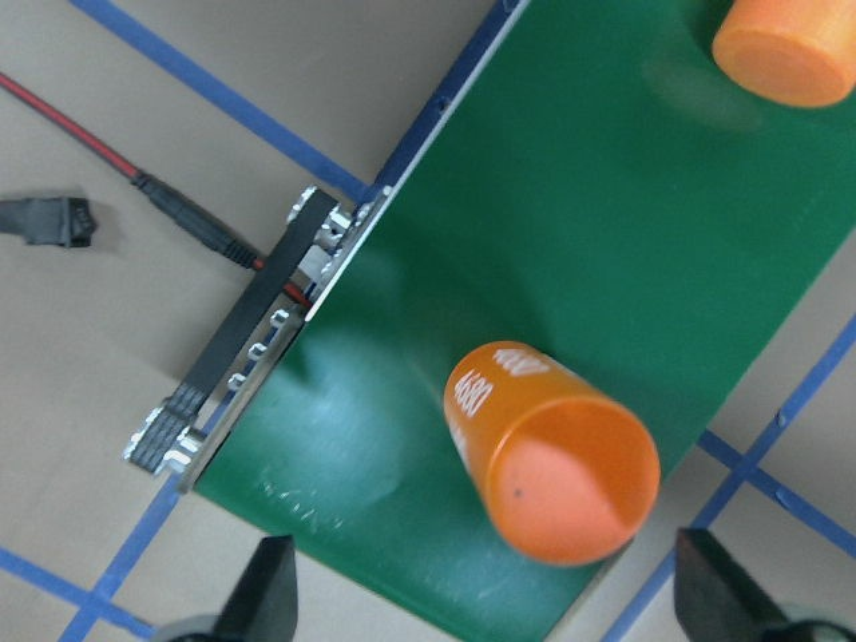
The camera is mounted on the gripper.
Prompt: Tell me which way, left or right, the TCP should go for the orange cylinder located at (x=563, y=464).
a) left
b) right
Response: b

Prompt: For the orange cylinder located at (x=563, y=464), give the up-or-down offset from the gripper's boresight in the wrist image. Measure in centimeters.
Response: up: 1.9 centimetres

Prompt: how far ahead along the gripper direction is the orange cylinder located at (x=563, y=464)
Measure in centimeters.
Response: 0.8 centimetres

